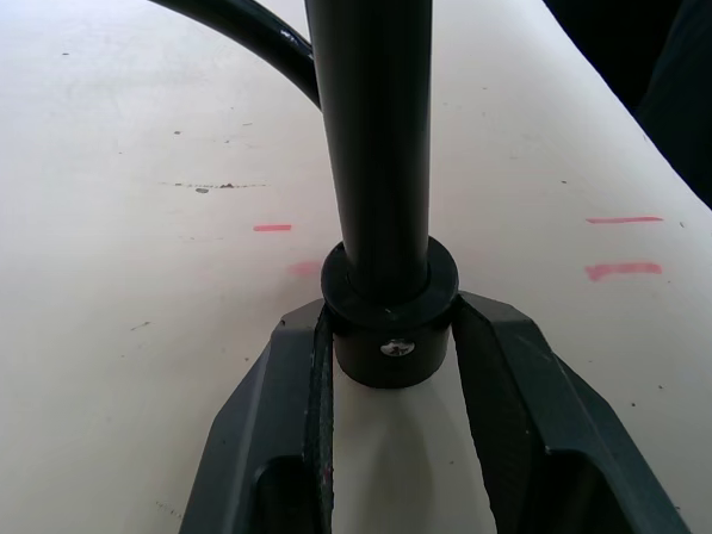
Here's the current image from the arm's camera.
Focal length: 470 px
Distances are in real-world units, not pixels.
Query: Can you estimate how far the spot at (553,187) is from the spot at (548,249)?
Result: approximately 1.1 inches
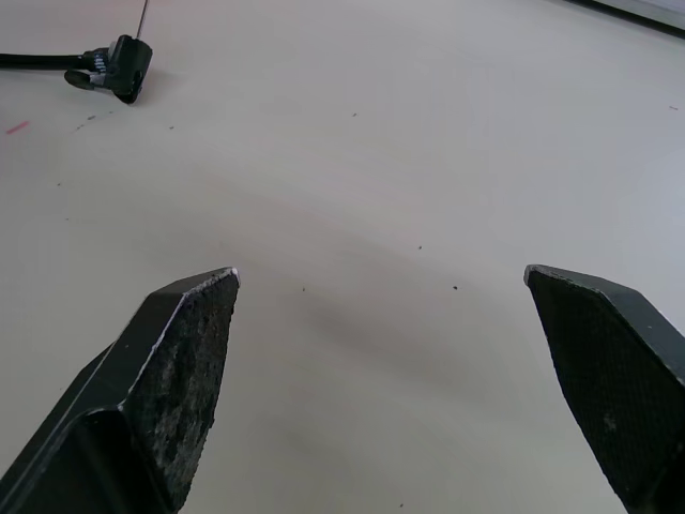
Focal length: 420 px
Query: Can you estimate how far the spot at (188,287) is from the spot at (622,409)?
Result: approximately 3.0 inches
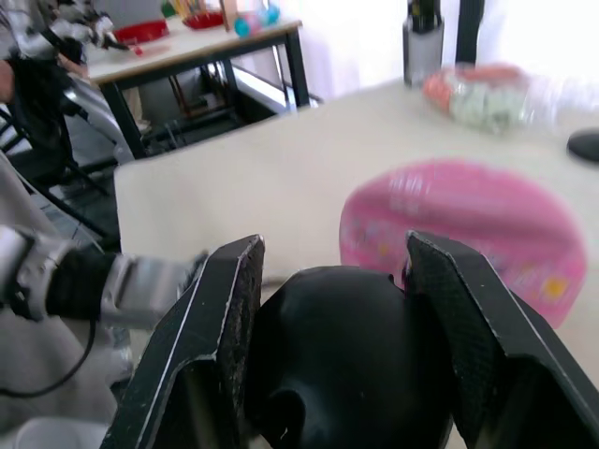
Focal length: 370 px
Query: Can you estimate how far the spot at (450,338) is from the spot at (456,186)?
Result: approximately 9.1 inches
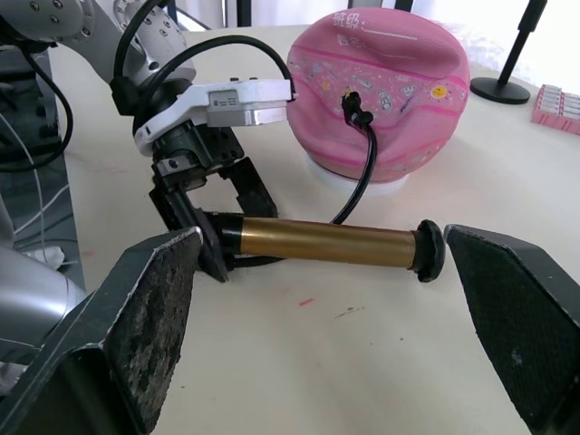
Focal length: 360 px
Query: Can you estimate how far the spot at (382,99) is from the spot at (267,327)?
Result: approximately 9.6 inches
